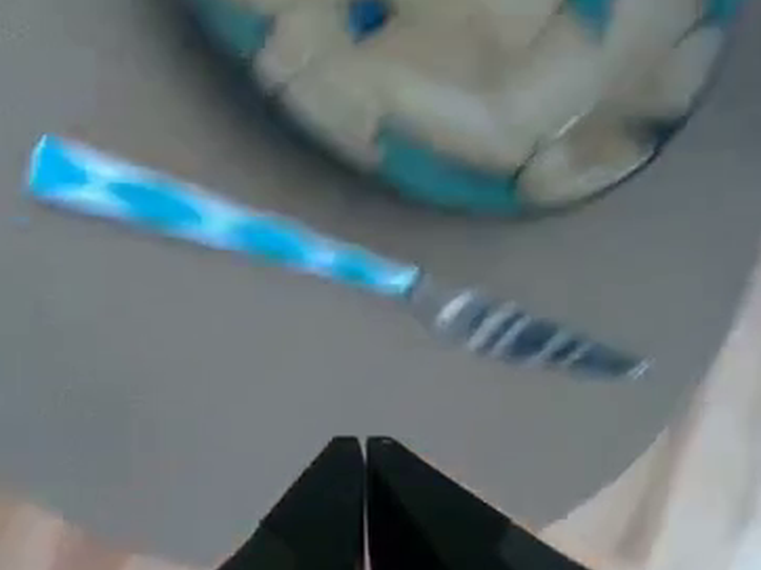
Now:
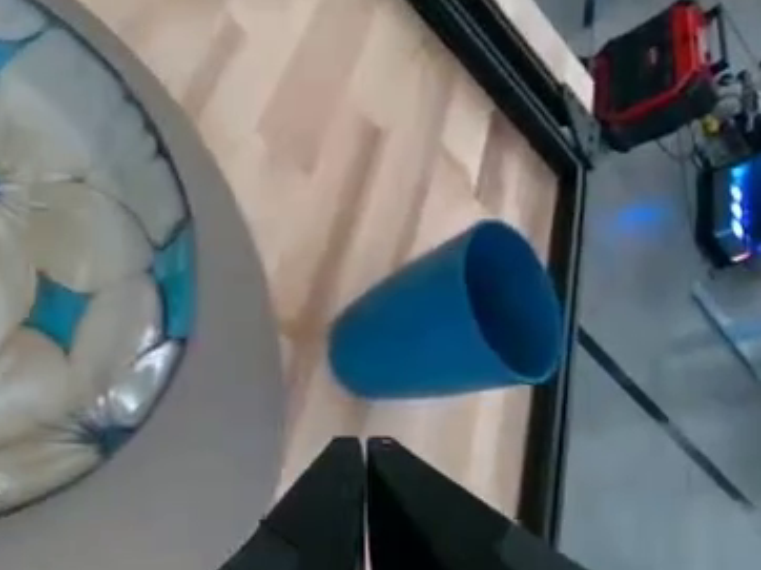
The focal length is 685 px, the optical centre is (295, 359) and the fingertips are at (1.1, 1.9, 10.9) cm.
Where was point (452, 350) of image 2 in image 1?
out of view
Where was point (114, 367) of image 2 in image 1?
[649, 56]
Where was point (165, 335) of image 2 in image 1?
[701, 17]
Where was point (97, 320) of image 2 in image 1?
out of view
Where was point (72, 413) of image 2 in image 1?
[613, 107]
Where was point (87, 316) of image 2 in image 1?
out of view
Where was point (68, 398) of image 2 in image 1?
[604, 91]
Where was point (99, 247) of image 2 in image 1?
out of view
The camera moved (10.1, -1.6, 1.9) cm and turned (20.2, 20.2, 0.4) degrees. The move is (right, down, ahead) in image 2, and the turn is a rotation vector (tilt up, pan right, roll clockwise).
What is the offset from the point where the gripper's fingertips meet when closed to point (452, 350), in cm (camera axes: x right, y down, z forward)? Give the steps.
In image 1: out of view, so can't triangulate
Depth ≈ 31.4 cm
Right of the camera = (x - centre x) × depth / focal length = (452 - 295) × 31.4 / 685 = 7.2 cm
Down from the camera = (y - centre y) × depth / focal length = (350 - 359) × 31.4 / 685 = -0.4 cm
Offset = (right, down, depth) - fingertips = (7.2, -0.4, 31.4) - (1.1, 1.9, 10.9) = (6.1, -2.3, 20.5) cm
If I closed now, would that point be between the fingertips? no
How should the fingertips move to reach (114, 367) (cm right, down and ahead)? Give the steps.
In image 1: (649, 56)
Lens distortion: small
Without the rotation = (649, 56) rotated by (-20.2, -20.2, -0.4) degrees = (363, 332)
Parallax in x = 363 - 114 = 249 px
Pixels from centre = 363 - 295 = 68 px
Depth = (focal length × move right - pixels from centre × move ahead) / parallax = (685 × 10.1 - 68 × 1.9) / 249 = (6918.5 - 129.2) / 249 = 6789.3 / 249 = 27.3 cm
Right of the camera = (x - centre x) × depth / focal length = (114 - 295) × 27.3 / 685 = -7.2 cm
Down from the camera = (y - centre y) × depth / focal length = (367 - 359) × 27.3 / 685 = 0.3 cm
Offset = (right, down, depth) - fingertips = (-7.2, 0.3, 27.3) - (1.1, 1.9, 10.9) = (-8.3, -1.6, 16.4) cm
If I closed now, would that point be between the fingertips? no
